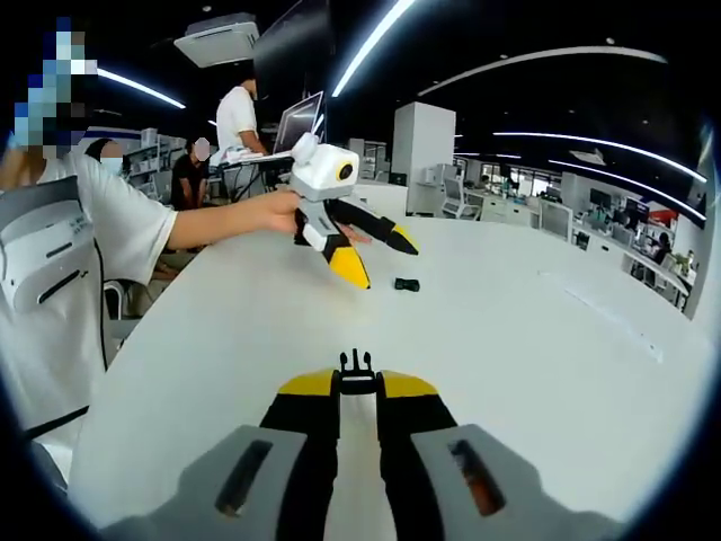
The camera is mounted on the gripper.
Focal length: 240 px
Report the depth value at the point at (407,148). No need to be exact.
Around 445 cm

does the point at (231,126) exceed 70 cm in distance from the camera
Yes

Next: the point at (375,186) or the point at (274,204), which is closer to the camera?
The point at (274,204)

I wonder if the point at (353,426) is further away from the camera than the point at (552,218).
No

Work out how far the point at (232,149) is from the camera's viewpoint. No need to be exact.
Around 70 cm

